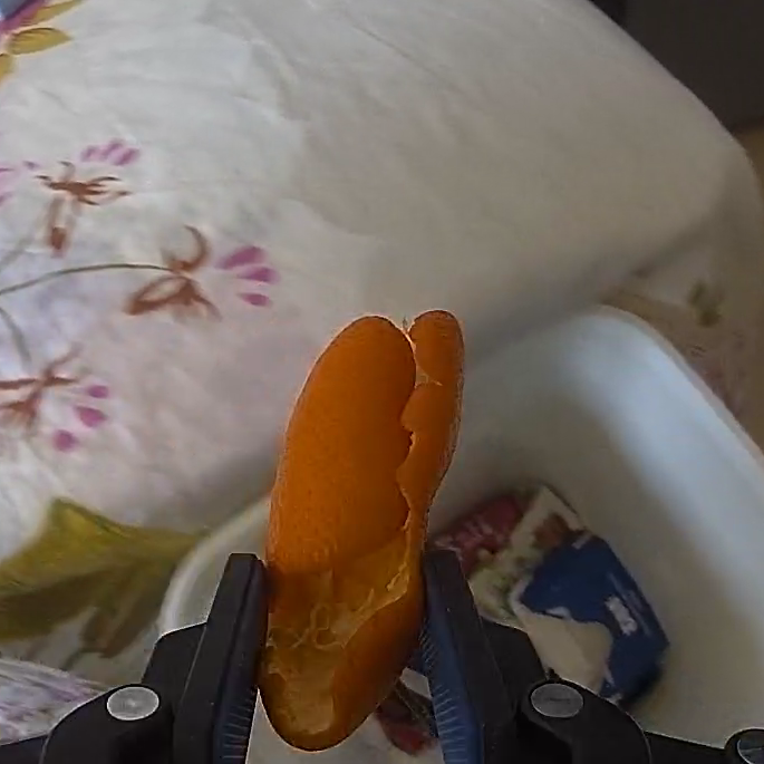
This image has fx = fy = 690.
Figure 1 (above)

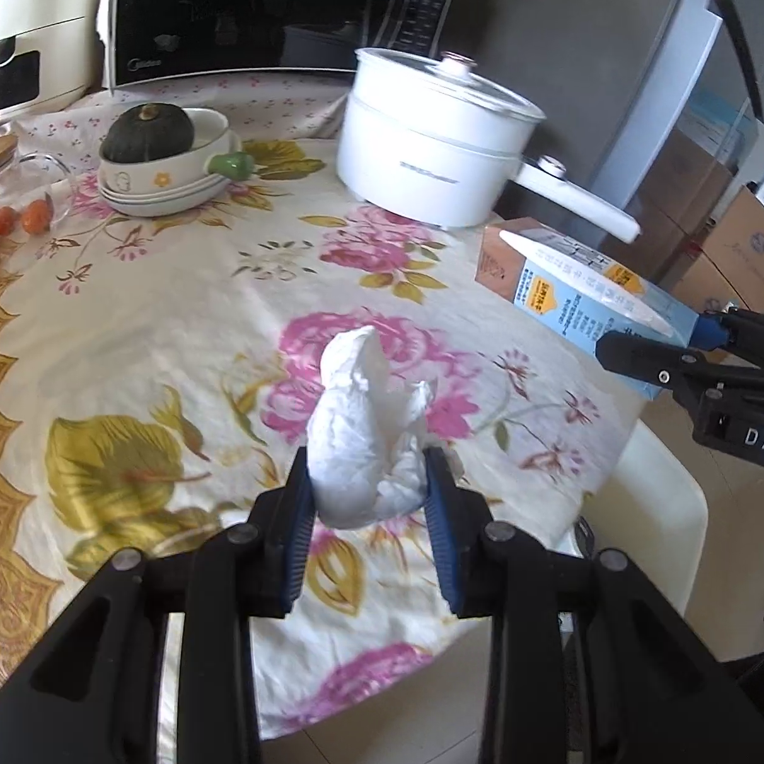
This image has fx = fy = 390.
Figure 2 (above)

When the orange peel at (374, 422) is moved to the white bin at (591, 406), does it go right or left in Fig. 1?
Right.
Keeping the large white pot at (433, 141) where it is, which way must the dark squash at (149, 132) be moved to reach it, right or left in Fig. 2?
Right.
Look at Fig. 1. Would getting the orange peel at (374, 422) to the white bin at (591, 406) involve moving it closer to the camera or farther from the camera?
Farther.
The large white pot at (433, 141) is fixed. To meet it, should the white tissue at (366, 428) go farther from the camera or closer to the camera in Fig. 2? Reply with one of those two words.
Farther.
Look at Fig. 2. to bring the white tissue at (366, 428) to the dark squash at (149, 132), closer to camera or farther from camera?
Farther.
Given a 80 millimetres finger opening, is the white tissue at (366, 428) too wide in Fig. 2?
No.
